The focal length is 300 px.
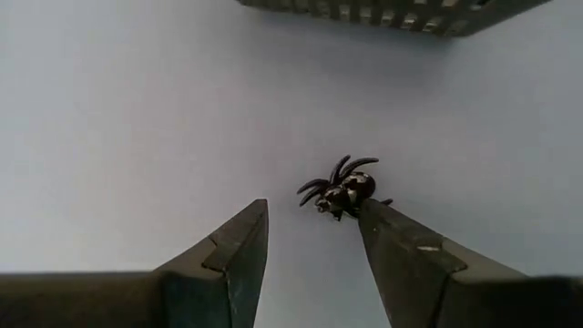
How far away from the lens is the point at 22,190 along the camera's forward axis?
0.15m

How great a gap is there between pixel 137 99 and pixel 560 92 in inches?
6.49

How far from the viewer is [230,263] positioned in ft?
0.20

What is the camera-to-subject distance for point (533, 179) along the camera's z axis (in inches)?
3.99

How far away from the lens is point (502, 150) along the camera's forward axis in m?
0.10

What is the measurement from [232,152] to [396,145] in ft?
0.21

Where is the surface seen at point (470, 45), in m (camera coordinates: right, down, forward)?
(0.065, -0.042, 0.105)

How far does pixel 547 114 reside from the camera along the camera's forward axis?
10.0cm

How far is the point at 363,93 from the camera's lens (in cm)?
11.3

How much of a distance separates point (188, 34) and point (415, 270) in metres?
0.12

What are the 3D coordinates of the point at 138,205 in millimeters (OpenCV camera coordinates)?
(-68, 19, 134)

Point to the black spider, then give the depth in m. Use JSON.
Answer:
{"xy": [342, 193], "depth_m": 0.109}

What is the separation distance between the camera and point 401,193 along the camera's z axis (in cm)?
11.0

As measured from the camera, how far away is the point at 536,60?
10.1 centimetres

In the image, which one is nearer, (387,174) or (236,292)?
(236,292)

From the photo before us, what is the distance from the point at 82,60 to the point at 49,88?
23mm

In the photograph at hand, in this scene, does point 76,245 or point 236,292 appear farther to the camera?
point 76,245

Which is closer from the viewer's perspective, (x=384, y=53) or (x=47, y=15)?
(x=384, y=53)
